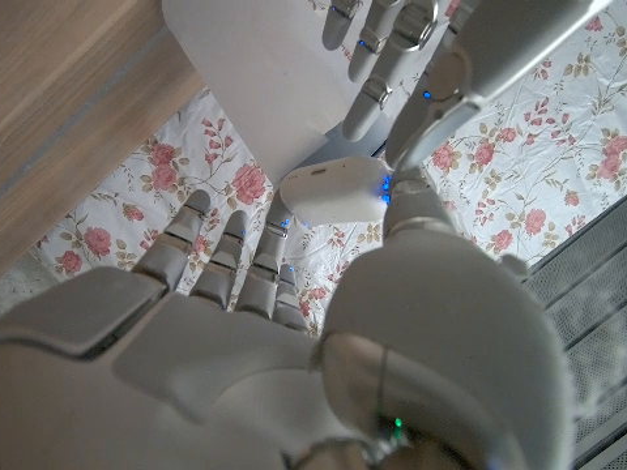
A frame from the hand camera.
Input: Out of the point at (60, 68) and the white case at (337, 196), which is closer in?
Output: Closer: the white case at (337, 196)
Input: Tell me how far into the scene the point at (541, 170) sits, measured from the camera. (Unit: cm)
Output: 81 centimetres.
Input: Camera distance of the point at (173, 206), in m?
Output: Around 0.66 metres.
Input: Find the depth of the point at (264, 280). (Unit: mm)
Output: It's roughly 140 millimetres from the lens.
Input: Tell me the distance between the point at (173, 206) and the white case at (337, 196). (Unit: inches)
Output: I get 25 inches.
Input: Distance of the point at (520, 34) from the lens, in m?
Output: The camera is 0.08 metres from the point at (520, 34).
